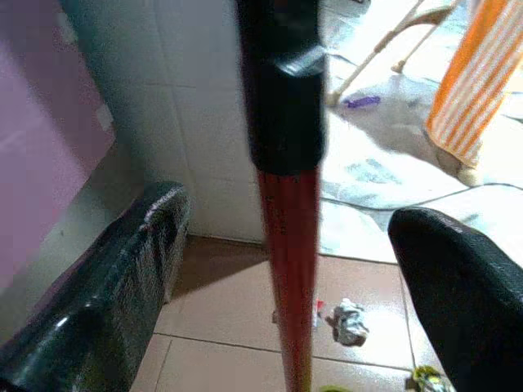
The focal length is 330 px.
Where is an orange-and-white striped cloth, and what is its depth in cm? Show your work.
Position in the image: (482, 82)
Opposite edges: (450, 63), (505, 89)
Size in the image = √((505 - 450)² + (89 - 63)²) = 61 px
Actual size ≈ 18.1 cm
Depth = focal length · actual size / size in the image = 330 · 18.1 / 61 = 97.9 cm
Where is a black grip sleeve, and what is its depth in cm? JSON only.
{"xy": [286, 163], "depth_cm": 8.1}
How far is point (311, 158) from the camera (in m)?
0.08
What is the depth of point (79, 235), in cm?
54.3
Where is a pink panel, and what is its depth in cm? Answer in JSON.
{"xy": [41, 163], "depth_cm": 43.8}
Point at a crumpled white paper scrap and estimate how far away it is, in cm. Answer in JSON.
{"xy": [350, 321], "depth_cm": 80.8}
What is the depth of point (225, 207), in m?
0.90
